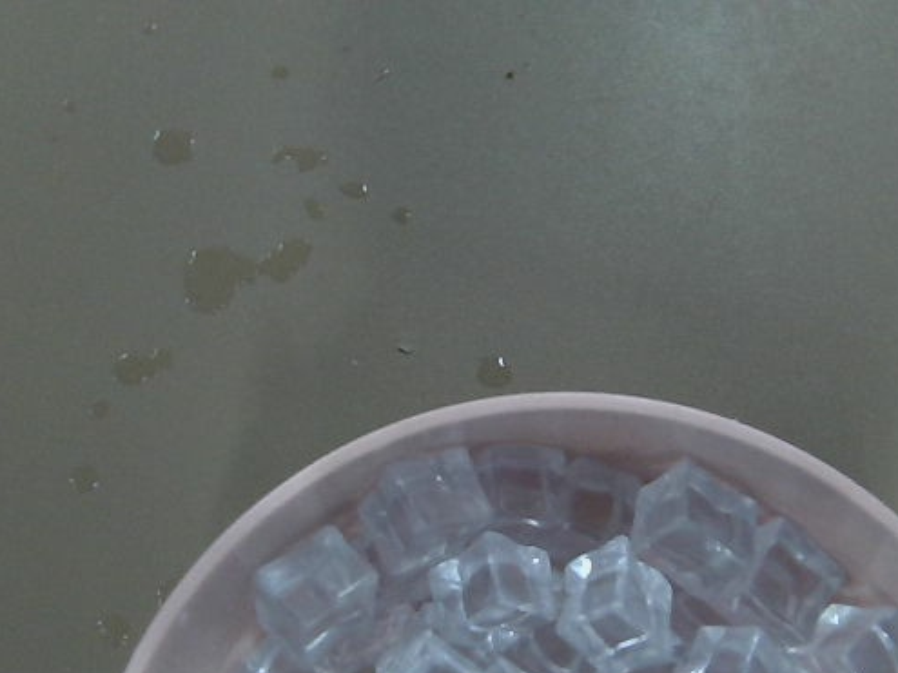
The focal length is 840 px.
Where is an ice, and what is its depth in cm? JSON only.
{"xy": [615, 615], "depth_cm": 20.3}
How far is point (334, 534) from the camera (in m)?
0.198
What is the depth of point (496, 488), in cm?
20.1
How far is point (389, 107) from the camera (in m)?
0.273
